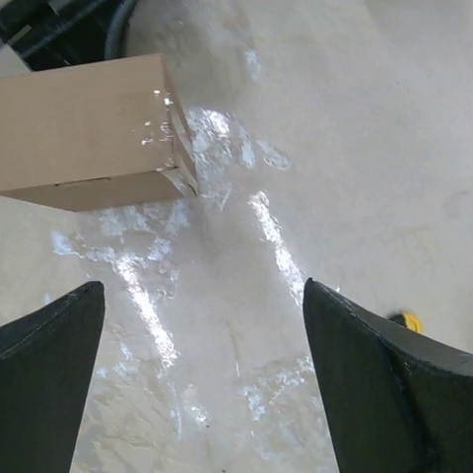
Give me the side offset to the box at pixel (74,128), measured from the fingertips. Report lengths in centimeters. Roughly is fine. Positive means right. -7
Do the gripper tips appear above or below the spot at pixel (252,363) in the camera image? above
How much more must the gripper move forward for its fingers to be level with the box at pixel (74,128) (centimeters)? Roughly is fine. 9
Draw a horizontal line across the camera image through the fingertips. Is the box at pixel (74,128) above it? yes
